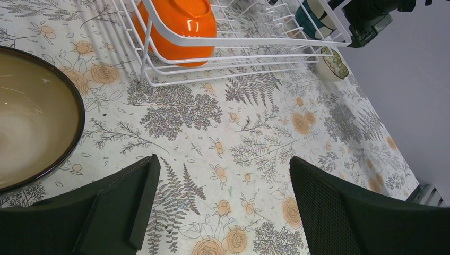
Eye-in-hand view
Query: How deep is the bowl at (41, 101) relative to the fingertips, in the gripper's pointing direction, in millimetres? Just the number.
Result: 60
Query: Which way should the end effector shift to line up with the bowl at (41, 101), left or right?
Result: left
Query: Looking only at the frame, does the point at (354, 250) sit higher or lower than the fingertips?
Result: lower
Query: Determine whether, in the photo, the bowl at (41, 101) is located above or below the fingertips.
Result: above
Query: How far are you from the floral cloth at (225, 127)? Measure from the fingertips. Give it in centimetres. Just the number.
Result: 18.2
